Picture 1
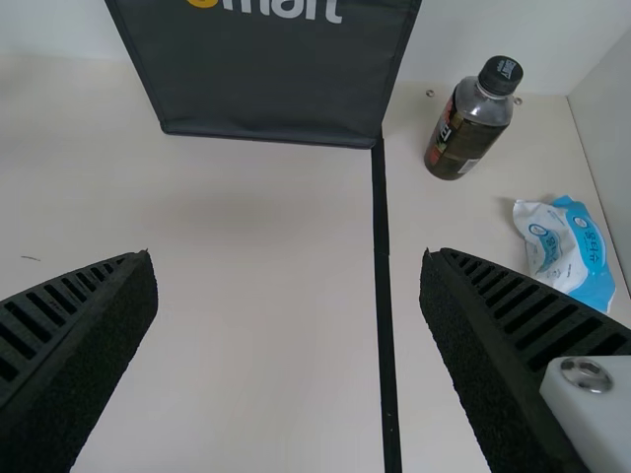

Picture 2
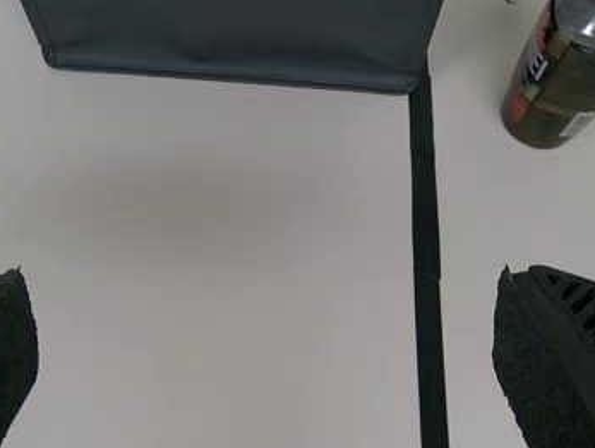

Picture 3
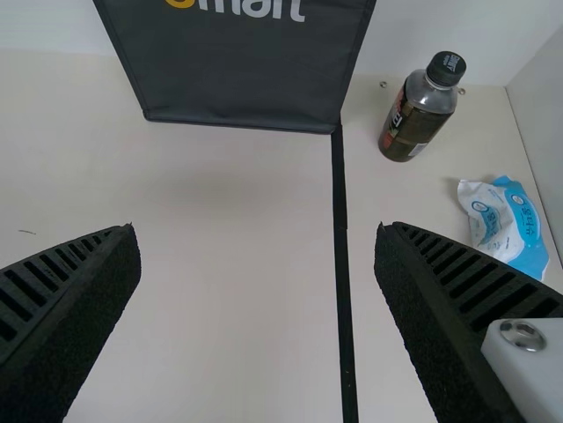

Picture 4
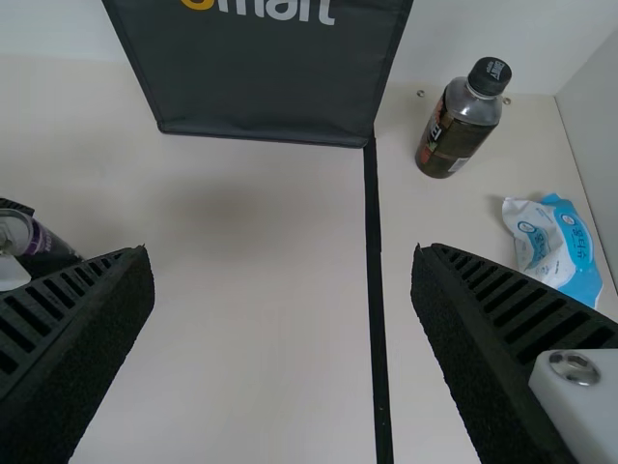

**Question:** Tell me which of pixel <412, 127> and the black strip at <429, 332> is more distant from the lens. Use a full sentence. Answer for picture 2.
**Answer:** Comparing how far pixel <412, 127> and the black strip at <429, 332> are from the camera, the farther is pixel <412, 127>.

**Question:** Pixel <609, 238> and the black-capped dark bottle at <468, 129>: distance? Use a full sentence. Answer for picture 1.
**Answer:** Between pixel <609, 238> and the black-capped dark bottle at <468, 129>, the distance is 0.264 metres.

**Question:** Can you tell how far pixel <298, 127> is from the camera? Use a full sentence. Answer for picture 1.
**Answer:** The camera's distance to pixel <298, 127> comes out to 0.511 metres.

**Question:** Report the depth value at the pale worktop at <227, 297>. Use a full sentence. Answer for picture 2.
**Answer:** The camera sees the pale worktop at <227, 297> at a depth of 0.457 metres.

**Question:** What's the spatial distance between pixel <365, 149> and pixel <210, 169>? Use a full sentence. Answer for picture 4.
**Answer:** Pixel <365, 149> and pixel <210, 169> are 0.216 metres apart.

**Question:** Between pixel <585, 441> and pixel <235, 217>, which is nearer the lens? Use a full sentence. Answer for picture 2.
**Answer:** In the comparison between pixel <235, 217> and pixel <585, 441>, the closer to the camera is pixel <585, 441>.

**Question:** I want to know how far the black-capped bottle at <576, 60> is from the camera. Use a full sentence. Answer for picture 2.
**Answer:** Relative to the camera, the black-capped bottle at <576, 60> sits at a depth of 0.430 metres.

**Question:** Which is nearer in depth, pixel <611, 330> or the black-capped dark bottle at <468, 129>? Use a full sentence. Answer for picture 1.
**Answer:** Comparing pixel <611, 330> with the black-capped dark bottle at <468, 129>, the nearer to the camera is pixel <611, 330>.

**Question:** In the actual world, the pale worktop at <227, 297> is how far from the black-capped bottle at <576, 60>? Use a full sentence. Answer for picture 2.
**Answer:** The black-capped bottle at <576, 60> lies at a distance from the pale worktop at <227, 297> of about 0.276 metres.

